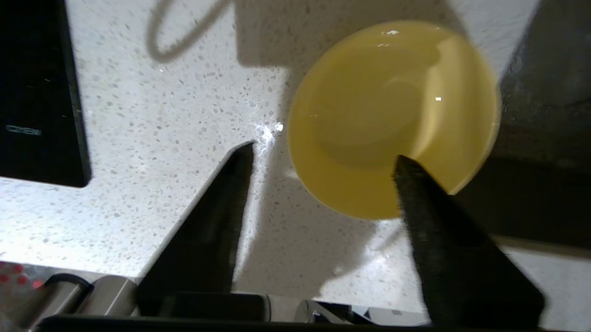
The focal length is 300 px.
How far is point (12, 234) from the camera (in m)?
0.271
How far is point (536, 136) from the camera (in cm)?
23.3
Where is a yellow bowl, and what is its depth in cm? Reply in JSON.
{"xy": [393, 115], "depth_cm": 21.6}
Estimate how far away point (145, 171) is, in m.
0.242
